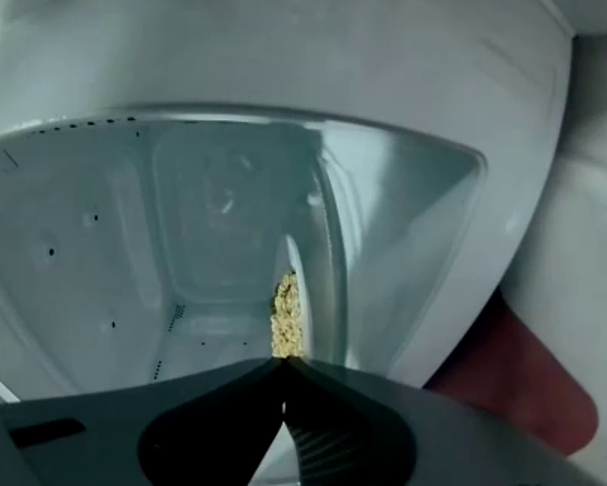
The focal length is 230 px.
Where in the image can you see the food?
(286, 315)

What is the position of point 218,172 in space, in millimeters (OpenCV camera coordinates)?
(-104, -88, 261)

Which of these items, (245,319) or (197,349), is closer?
(197,349)

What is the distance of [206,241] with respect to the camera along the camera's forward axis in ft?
1.015

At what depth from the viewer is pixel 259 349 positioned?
311 millimetres

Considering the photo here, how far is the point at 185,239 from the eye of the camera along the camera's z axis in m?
0.306

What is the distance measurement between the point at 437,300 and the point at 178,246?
336 mm

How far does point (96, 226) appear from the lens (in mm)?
181

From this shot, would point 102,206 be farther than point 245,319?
No

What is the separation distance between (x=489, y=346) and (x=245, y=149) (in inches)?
10.63

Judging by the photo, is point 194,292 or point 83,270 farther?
point 194,292

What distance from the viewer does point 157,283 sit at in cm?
30.0

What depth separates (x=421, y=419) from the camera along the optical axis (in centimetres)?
5.4

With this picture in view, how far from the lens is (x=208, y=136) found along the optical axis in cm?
23.6

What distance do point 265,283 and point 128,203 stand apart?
0.224m

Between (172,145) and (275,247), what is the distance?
0.617ft

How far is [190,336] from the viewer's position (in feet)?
1.043

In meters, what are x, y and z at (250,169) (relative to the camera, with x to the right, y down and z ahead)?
(-0.064, -0.089, 0.261)
